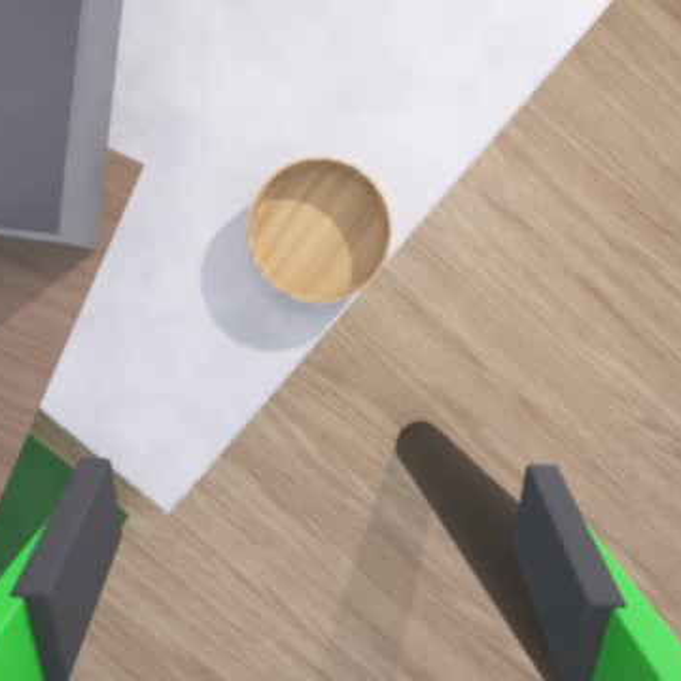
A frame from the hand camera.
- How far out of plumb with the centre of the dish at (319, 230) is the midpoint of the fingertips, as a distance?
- 8.5 cm
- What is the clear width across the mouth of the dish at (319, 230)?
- 7.7 cm
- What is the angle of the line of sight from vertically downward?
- 6 degrees
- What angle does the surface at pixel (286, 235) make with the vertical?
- 90 degrees
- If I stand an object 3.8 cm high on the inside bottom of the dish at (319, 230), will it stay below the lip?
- no
